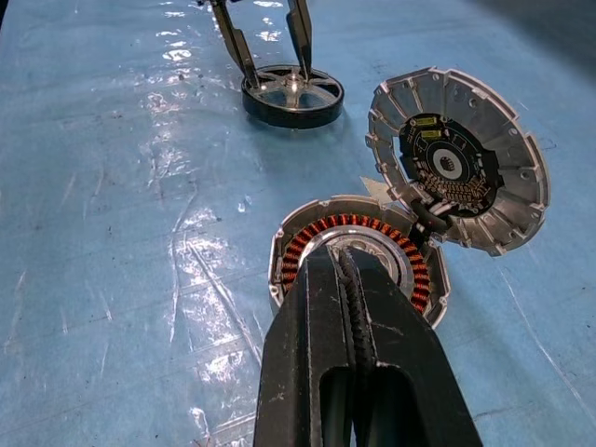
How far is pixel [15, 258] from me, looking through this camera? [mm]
~220 millimetres
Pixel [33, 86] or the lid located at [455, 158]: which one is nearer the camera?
the lid located at [455, 158]
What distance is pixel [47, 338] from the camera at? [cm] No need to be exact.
~19 centimetres
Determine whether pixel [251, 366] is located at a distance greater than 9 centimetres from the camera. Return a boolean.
true
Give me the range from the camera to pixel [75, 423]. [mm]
~169 millimetres
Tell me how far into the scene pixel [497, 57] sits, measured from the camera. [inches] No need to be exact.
~16 inches
